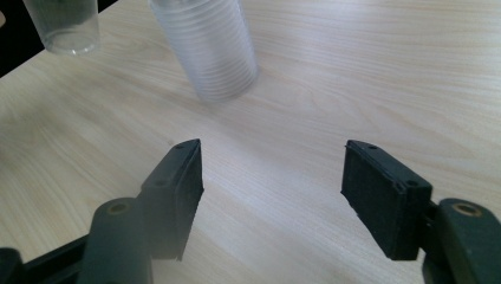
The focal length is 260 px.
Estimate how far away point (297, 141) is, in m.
0.199
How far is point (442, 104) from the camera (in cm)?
18.6
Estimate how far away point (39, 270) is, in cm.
5.7
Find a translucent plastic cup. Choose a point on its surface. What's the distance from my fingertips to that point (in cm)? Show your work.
Where the fingertips would meet: at (270, 156), depth ≈ 11.2 cm
Translucent plastic cup: at (203, 25), depth ≈ 19.6 cm
Forward = object depth - fingertip depth = 19.6 - 11.2 = 8.4 cm
Right of the fingertips ≈ -4.4 cm
Down from the fingertips ≈ -9.5 cm
Distance = √(forward² + right² + down²) = √(8.4² + (-4.4)² + (-9.5)²) = 13.4 cm
